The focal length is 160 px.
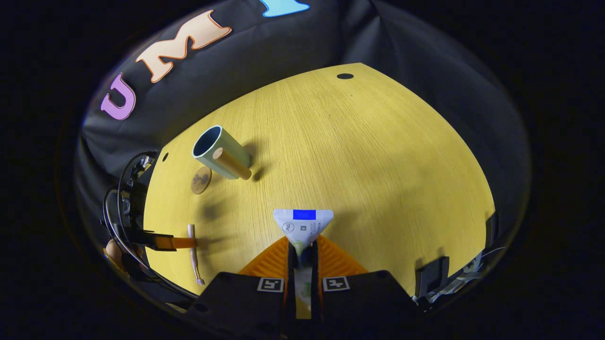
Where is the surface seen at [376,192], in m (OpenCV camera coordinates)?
(0.109, 0.031, 0.204)

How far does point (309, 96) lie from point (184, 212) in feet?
1.667

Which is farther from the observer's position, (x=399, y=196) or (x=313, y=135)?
(x=313, y=135)

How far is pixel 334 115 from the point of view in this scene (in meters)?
0.305

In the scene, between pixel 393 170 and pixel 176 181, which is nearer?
pixel 393 170

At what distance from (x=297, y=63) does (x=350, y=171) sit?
0.533 metres

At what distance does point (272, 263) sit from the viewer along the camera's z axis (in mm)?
87

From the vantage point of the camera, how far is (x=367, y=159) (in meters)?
0.234

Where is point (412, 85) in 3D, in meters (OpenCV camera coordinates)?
(0.406, -0.374, 0.353)

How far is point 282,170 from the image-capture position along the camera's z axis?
27.3 cm

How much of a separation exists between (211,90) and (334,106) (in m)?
0.501

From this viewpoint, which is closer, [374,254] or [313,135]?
[374,254]

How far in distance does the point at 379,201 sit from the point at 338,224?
0.233ft

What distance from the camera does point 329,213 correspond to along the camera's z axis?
10.9 centimetres

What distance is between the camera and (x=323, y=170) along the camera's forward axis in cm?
24.9

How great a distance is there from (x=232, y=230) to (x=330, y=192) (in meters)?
0.195

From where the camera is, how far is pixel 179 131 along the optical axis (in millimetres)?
555

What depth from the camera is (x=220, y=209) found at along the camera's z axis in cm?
27.2

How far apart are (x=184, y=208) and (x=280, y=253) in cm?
37.6

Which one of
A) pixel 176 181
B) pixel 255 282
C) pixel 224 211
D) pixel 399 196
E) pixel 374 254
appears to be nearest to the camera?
pixel 255 282

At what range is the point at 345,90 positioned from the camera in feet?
1.138

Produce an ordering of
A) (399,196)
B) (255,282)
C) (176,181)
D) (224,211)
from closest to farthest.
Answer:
(255,282), (399,196), (224,211), (176,181)

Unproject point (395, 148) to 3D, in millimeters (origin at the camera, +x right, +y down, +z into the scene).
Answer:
(163, -51, 227)
